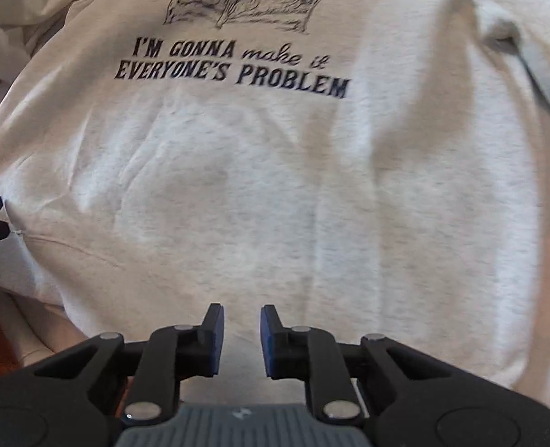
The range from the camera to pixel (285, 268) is 8 inches.
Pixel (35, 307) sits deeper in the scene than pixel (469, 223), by 3 inches.
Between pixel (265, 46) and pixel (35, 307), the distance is 13 inches.
